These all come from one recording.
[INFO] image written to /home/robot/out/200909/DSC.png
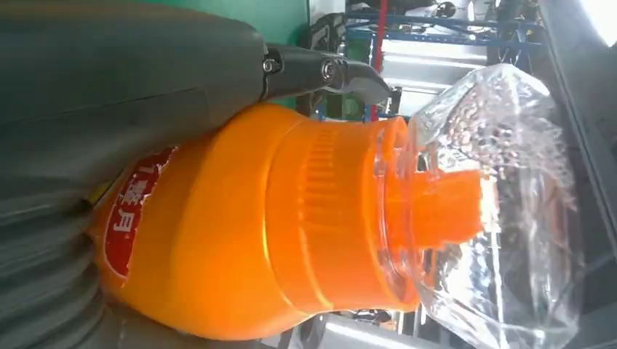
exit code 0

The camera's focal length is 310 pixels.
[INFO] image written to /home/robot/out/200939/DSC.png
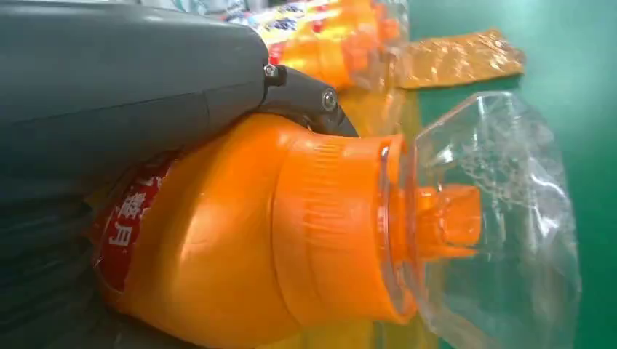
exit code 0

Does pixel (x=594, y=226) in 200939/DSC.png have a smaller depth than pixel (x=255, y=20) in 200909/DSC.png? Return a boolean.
true
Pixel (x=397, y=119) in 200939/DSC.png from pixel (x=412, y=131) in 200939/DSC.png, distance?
20 millimetres
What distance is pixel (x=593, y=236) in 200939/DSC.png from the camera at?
159 millimetres
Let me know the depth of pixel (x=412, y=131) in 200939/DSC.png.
260 millimetres
